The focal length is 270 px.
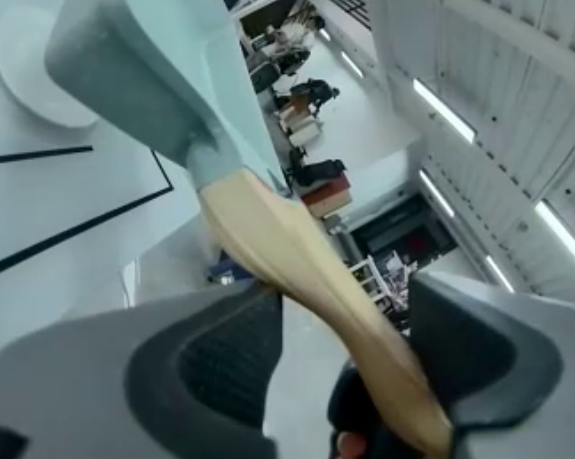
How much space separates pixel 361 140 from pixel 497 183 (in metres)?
2.56

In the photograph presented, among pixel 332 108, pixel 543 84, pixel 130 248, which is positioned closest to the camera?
pixel 130 248

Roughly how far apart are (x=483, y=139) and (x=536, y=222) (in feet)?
4.38

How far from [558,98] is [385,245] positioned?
4.34m

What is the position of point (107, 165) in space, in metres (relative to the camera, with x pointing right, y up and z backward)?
(-0.208, 0.060, -0.285)

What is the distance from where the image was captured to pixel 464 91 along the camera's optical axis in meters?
2.50

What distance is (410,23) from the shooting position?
102.26 inches

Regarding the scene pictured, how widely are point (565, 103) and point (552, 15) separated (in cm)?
75.5

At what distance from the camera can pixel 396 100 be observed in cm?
434.6

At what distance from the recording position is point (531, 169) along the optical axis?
2.15 m

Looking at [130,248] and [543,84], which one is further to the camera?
[543,84]

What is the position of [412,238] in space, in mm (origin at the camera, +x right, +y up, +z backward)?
(2544, -278, -5251)

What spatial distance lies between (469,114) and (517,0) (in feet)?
6.00

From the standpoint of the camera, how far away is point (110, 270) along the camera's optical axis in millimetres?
260

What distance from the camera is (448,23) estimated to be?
6.405 ft

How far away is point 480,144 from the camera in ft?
9.54

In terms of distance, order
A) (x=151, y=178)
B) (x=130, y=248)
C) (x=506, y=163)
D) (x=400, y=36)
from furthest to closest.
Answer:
1. (x=400, y=36)
2. (x=506, y=163)
3. (x=151, y=178)
4. (x=130, y=248)

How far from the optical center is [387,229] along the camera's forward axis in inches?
214.18

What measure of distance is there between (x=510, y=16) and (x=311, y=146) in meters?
4.07

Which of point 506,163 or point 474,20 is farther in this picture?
point 506,163

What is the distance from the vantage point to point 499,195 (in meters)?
3.14

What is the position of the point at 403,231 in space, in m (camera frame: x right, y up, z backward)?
(2.382, -0.119, -5.319)

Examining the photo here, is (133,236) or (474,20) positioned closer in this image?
(133,236)
